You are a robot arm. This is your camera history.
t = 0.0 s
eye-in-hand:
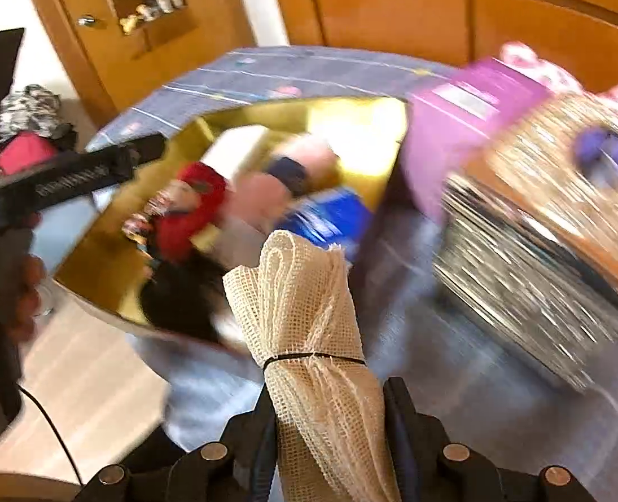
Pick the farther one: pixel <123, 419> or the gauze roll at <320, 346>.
pixel <123, 419>
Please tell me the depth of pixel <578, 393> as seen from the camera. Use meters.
0.148 meters
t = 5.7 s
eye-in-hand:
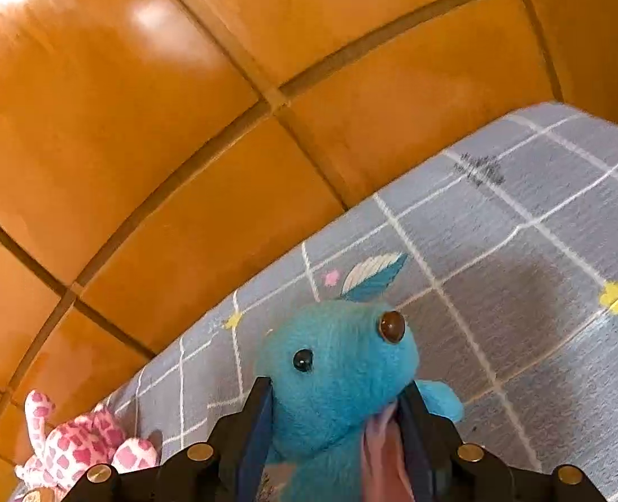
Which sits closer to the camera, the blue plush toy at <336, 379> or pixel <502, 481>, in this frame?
pixel <502, 481>
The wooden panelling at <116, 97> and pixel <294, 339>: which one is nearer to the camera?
pixel <294, 339>
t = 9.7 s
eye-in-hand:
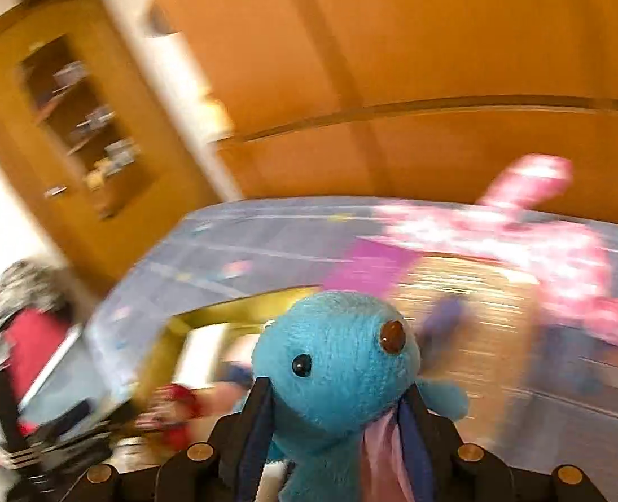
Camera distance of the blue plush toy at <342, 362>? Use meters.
0.098 meters
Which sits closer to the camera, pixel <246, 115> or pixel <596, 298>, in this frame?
pixel <596, 298>
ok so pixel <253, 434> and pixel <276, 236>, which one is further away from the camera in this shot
pixel <276, 236>
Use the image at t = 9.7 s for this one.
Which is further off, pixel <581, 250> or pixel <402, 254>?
pixel <402, 254>
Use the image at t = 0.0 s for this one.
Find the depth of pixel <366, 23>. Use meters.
0.596 meters
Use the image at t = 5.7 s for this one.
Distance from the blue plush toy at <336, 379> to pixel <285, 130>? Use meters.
0.336 meters
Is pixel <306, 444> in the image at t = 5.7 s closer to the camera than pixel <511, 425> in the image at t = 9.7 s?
yep
